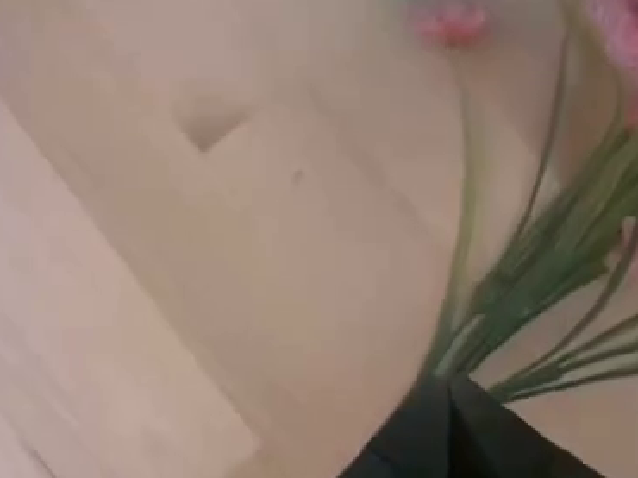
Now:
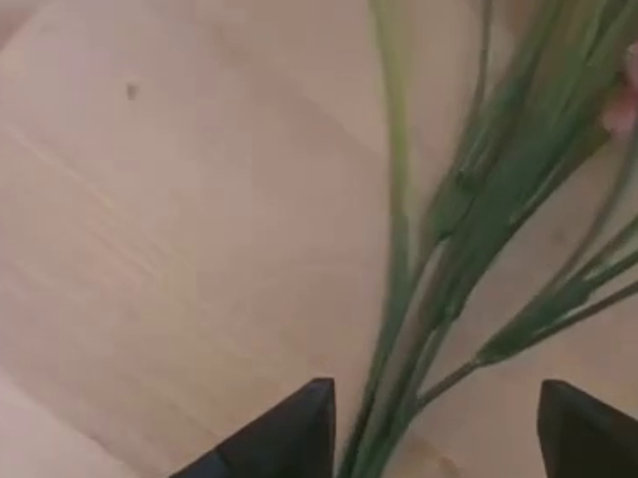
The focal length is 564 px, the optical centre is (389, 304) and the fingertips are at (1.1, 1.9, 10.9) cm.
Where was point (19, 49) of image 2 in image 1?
[235, 139]
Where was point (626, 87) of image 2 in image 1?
[621, 241]
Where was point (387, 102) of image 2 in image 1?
[461, 212]
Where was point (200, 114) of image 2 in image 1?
[337, 198]
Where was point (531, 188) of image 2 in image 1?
[545, 294]
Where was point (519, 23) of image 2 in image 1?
[565, 176]
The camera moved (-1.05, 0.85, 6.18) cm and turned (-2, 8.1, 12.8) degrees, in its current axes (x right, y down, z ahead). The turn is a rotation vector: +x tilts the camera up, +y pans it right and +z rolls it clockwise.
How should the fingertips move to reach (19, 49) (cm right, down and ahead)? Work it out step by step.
Same point in image 1: (235, 139)
Lens distortion: small
With the camera's turn undone = (235, 139) rotated by (2, -8.1, -12.8) degrees = (106, 158)
Parallax in y = 158 - 49 = 109 px
Pixels from centre = 158 - 304 = -146 px
Depth = (focal length × move down - pixels from centre × move ahead) / parallax = (564 × 0.85 - (-146) × 6.18) / 109 = (479.4 - (-902.28)) / 109 = 1381.68 / 109 = 12.7 cm
Right of the camera = (x - centre x) × depth / focal length = (19 - 389) × 12.7 / 564 = -8.3 cm
Down from the camera = (y - centre y) × depth / focal length = (49 - 304) × 12.7 / 564 = -5.7 cm
From the fingertips = (right, down, depth) - fingertips = (-8.3, -5.7, 12.7) - (1.1, 1.9, 10.9) = (-9.4, -7.6, 1.8) cm
Would the fingertips close on that exact spot? no
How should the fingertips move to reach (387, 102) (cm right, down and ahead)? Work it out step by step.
Same point in image 1: (461, 212)
Lens distortion: small
With the camera's turn undone = (461, 212) rotated by (2, -8.1, -12.8) degrees = (357, 188)
Parallax in y = 188 - 102 = 86 px
Pixels from centre = 188 - 304 = -116 px
Depth = (focal length × move down - pixels from centre × move ahead) / parallax = (564 × 0.85 - (-116) × 6.18) / 86 = (479.4 - (-716.88)) / 86 = 1196.28 / 86 = 13.9 cm
Right of the camera = (x - centre x) × depth / focal length = (387 - 389) × 13.9 / 564 = 0.0 cm
Down from the camera = (y - centre y) × depth / focal length = (102 - 304) × 13.9 / 564 = -5.0 cm
From the fingertips = (right, down, depth) - fingertips = (0.0, -5.0, 13.9) - (1.1, 1.9, 10.9) = (-1.1, -6.9, 3.0) cm
Would the fingertips close on that exact spot? no
